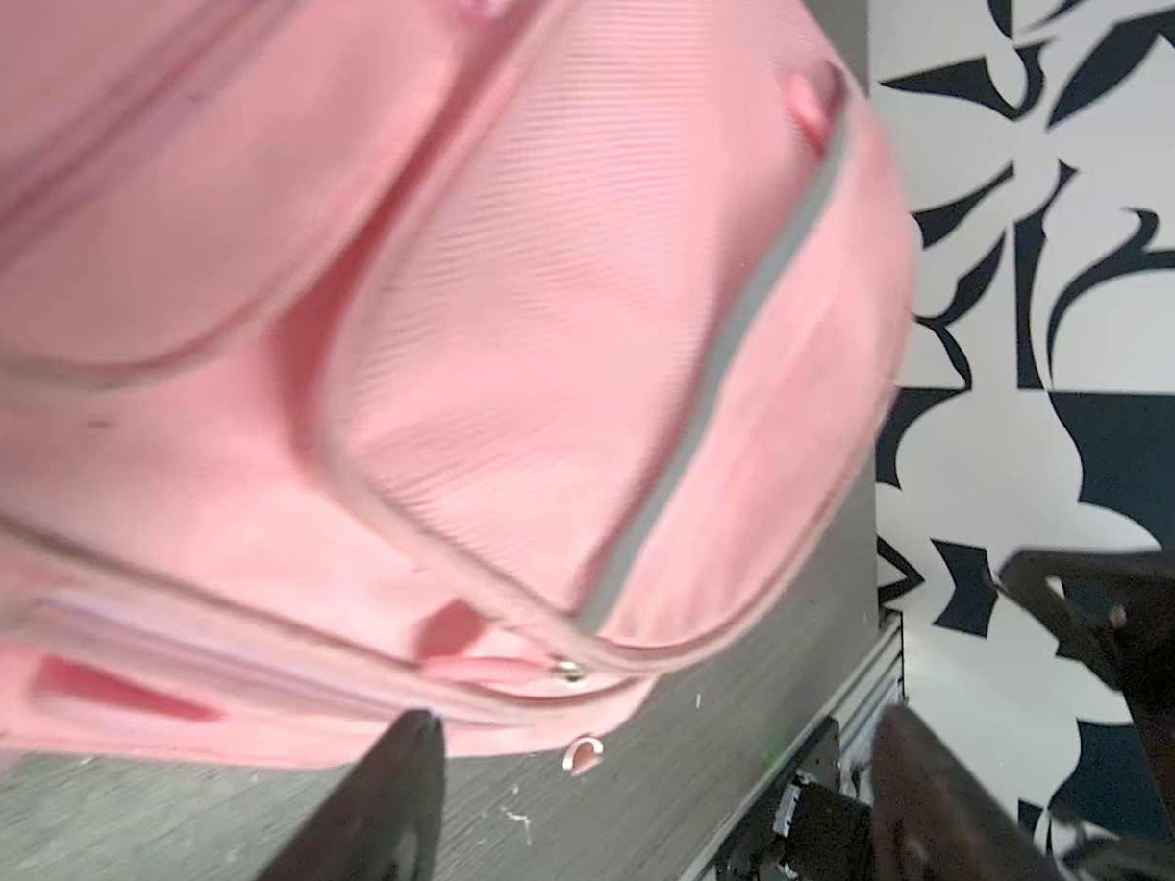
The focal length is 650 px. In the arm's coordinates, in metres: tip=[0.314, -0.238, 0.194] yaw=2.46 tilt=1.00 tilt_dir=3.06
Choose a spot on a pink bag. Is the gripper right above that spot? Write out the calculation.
Pink bag: pixel (310, 263)
Going straight down, the gripper lands at: (330, 628)
Gap right in the picture ≈ -0.017 m
Gap up in the picture ≈ 0.073 m
Picture right, in the arm's axes = (cos(yaw), sin(yaw)) = (cos(2.46), sin(2.46)) = (-0.777, 0.630)
Picture up, in the arm's axes = (-sin(yaw), cos(yaw)) = (-0.630, -0.777)
Move = gap right · picture right + gap up · picture up = -0.017 · (-0.777, 0.630) + 0.073 · (-0.630, -0.777) = (-0.033, -0.067) m
New position = tip + move = (0.314, -0.238) + (-0.033, -0.067) = (0.281, -0.305) m
Length of the move = √((-0.033)² + (-0.067)²) = 0.075 m
Lined up (within 0.02 m)? 0.075 ≥ 0.02, so no
